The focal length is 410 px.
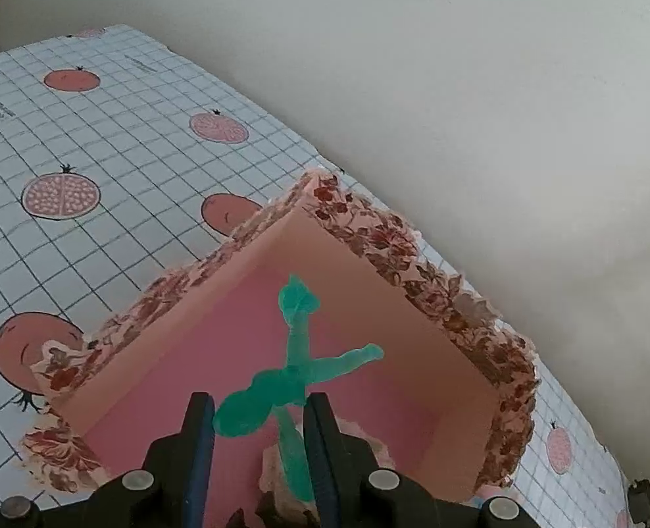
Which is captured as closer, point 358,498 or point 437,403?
point 358,498

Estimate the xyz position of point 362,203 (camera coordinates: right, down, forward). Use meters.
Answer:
(0.028, -0.044, 0.293)

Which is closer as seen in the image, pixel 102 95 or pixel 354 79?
pixel 102 95

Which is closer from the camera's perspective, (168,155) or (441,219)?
(168,155)

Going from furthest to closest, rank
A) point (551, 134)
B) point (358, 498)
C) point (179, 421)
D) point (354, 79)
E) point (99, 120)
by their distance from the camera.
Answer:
1. point (354, 79)
2. point (551, 134)
3. point (99, 120)
4. point (179, 421)
5. point (358, 498)

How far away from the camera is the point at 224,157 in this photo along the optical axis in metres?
0.441

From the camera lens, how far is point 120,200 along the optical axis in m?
0.335

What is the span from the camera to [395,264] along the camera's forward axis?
1.005 ft

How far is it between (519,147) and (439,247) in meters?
0.199

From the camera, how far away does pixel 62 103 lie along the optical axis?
0.377 metres

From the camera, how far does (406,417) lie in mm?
340

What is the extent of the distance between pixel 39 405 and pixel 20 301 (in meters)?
0.084

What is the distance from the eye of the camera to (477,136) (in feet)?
1.689

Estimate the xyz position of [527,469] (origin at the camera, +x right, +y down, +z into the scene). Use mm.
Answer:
(248, 228, 386)

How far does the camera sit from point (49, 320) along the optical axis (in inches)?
9.39

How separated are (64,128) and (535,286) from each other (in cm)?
65.7

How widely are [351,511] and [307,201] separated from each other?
0.260 meters

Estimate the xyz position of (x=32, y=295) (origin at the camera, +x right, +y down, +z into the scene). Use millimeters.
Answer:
(-215, 20, 242)

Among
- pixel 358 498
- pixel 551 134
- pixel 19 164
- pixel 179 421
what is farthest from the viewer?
pixel 551 134

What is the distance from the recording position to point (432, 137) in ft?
1.793

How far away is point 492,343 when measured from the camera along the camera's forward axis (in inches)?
11.73

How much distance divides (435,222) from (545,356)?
0.288 meters

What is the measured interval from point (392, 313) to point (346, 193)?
10.5 centimetres
